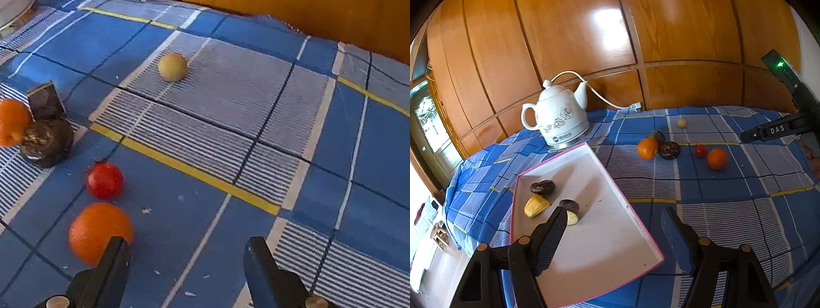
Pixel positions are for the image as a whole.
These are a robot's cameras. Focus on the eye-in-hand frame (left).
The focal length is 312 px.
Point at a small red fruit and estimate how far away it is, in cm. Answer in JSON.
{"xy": [105, 181], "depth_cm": 20.2}
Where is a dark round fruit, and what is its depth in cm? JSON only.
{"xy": [48, 143], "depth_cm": 21.8}
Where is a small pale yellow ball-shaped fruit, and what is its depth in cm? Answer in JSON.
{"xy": [173, 67], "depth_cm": 26.9}
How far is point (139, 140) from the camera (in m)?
0.243
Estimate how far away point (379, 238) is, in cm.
18.4
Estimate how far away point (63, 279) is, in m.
0.180
